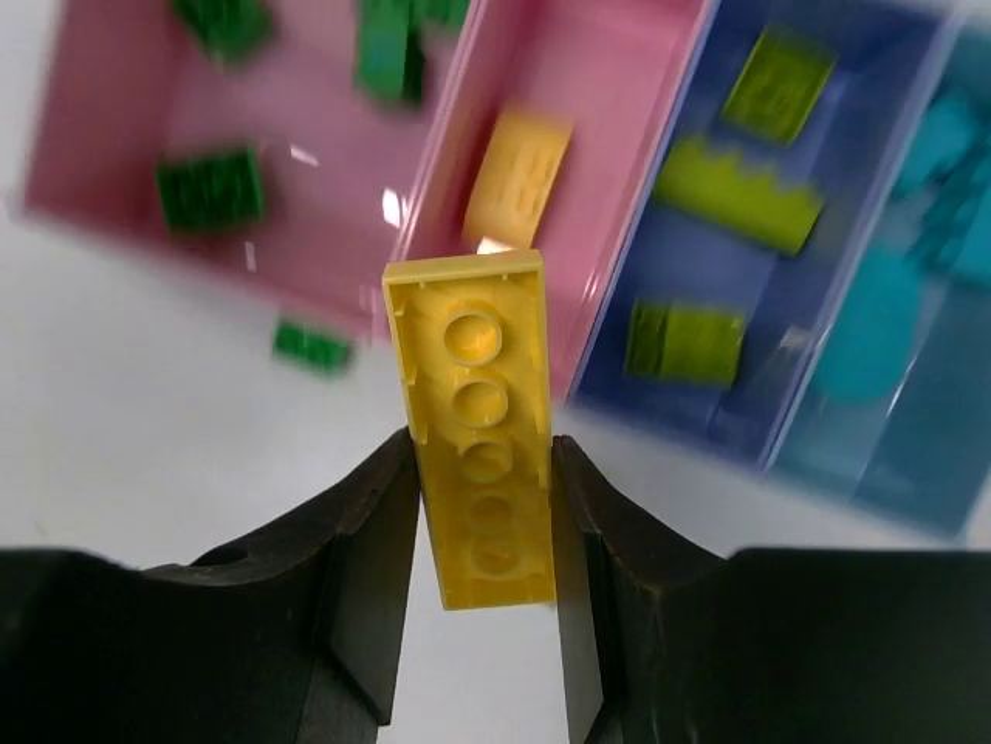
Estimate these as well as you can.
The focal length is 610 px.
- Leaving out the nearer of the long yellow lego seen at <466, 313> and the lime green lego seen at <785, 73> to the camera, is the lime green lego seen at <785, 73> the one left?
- yes
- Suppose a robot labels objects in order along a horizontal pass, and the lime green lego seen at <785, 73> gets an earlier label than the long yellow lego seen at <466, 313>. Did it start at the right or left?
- right
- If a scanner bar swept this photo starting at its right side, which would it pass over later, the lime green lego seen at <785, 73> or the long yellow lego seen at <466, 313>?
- the long yellow lego
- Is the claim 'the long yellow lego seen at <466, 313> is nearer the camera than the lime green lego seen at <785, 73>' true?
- yes
